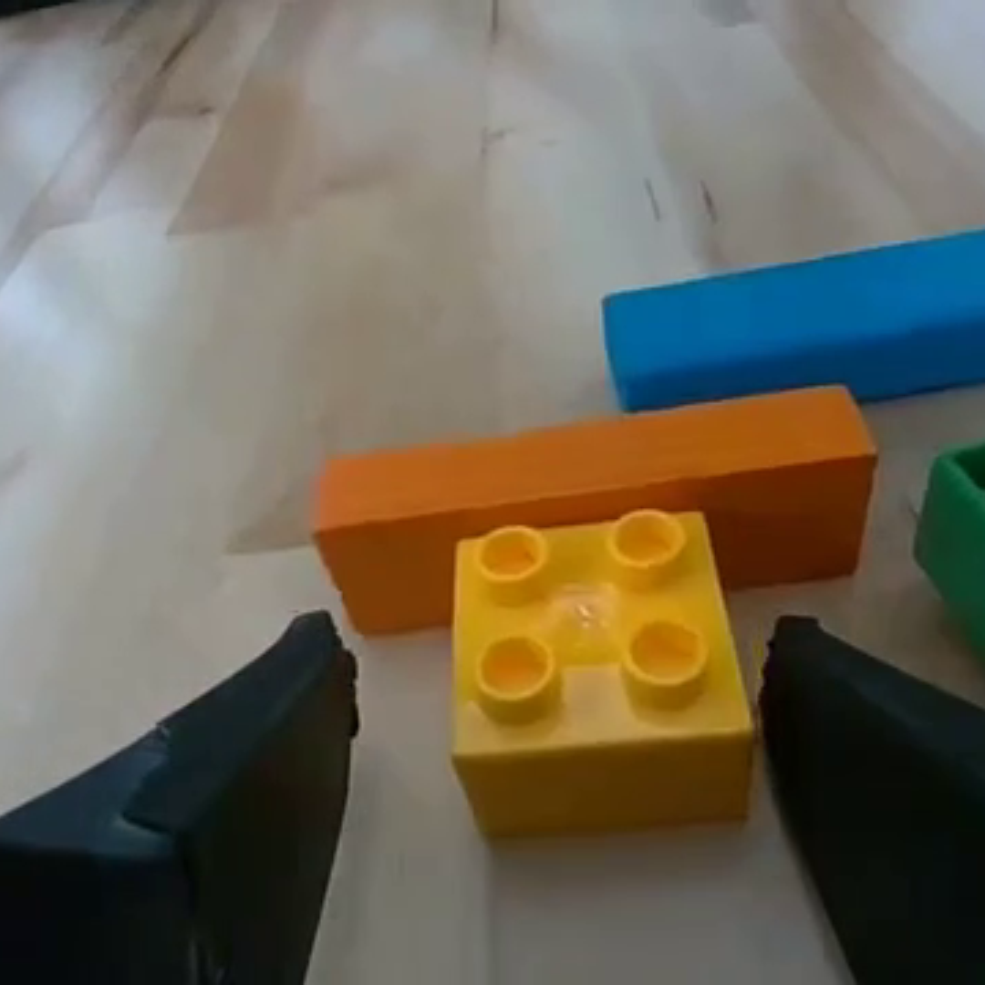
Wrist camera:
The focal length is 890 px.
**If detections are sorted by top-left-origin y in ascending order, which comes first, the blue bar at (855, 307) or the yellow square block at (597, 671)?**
the blue bar

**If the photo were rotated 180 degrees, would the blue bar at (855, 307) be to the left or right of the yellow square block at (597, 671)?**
left

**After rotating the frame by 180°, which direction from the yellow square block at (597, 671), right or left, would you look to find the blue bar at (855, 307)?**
left

